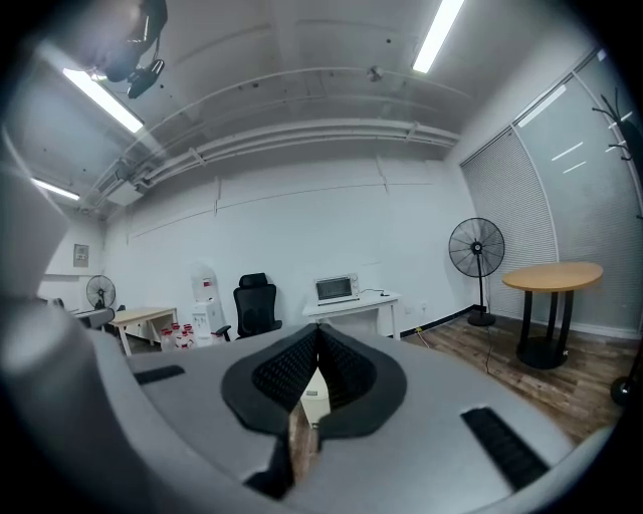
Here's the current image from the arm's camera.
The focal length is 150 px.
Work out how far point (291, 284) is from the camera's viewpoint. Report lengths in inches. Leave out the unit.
72.0
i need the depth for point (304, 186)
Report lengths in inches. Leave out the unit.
77.1
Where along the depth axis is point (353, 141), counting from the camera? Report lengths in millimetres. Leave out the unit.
2063
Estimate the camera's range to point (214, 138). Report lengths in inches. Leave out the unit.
71.7
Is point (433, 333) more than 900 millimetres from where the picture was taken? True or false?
True.
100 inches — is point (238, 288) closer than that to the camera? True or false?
True.
